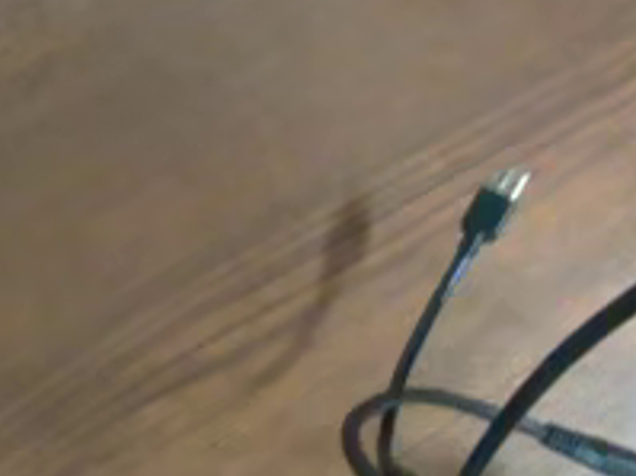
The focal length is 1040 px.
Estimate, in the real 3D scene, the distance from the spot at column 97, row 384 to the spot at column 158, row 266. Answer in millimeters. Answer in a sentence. I get 57 millimetres.
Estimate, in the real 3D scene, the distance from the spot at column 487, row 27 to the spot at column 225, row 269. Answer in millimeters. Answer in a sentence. I get 180 millimetres.
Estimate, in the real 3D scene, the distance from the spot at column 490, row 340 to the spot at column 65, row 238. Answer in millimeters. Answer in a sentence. I get 184 millimetres.
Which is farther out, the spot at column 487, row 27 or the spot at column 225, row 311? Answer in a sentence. The spot at column 487, row 27 is farther.
